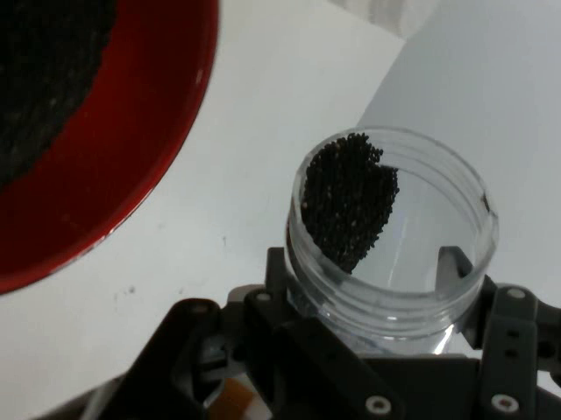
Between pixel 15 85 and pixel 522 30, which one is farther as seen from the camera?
pixel 522 30

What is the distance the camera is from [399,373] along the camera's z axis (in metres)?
0.114

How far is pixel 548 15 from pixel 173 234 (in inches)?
31.03

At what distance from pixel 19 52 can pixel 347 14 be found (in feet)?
1.269

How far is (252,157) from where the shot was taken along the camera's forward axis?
500mm

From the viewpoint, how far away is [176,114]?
24.6 cm

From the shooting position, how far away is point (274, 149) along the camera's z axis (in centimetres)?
53.9

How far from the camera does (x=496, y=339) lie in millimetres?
120

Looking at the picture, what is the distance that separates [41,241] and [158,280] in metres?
0.248

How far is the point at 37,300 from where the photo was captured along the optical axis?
0.329 m

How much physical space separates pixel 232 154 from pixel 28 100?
0.868 ft

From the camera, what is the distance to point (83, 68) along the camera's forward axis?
22.6 cm

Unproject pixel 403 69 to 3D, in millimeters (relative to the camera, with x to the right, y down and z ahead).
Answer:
(238, -272, 1034)

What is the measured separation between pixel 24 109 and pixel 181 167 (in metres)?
0.195

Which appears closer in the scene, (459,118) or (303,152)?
(303,152)

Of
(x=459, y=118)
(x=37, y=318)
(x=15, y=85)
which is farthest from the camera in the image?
(x=459, y=118)

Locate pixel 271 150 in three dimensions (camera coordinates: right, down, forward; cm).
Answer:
(-1.0, -5.9, 53.4)

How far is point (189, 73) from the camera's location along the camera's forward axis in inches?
9.38

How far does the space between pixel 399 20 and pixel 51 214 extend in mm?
180

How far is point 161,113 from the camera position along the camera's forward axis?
0.247 metres

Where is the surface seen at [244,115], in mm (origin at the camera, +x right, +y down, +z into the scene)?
(-30, -78, 440)

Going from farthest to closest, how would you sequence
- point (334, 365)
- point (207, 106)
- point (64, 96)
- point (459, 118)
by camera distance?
point (459, 118), point (207, 106), point (64, 96), point (334, 365)
